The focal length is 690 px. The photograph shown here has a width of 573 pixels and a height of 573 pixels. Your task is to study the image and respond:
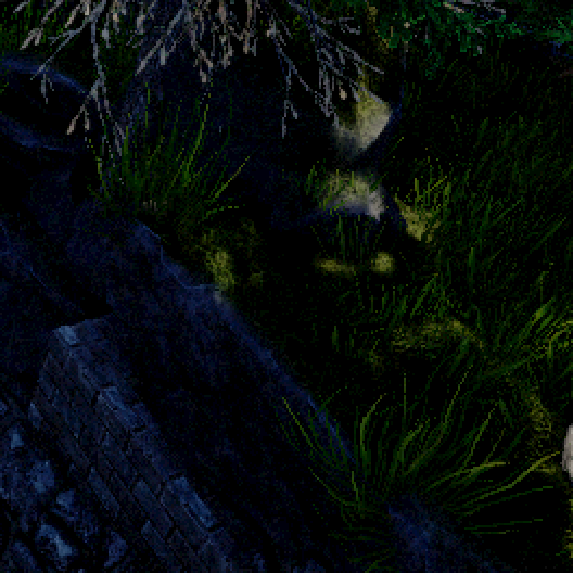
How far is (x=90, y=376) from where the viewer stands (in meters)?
4.35

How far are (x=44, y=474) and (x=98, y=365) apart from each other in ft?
3.23

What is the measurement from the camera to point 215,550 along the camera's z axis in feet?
12.6

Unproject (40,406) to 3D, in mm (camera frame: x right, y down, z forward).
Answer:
(-1805, 877, 4853)

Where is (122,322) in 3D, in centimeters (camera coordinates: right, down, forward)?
(-110, 24, 446)

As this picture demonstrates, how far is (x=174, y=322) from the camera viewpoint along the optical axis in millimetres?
4216

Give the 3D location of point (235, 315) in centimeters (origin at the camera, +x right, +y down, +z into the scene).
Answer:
(-32, 17, 400)

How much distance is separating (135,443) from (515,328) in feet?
8.21

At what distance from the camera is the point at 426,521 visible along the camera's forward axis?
337 cm

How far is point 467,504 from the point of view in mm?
3356

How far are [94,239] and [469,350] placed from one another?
2945 mm

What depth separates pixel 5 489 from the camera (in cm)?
483

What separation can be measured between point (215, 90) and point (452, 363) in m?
2.65

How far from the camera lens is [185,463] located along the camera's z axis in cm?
413

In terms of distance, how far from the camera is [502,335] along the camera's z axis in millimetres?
4331

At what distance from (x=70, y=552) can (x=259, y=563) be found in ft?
4.88

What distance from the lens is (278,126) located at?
17.0ft

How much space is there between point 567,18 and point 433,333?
3.36 metres
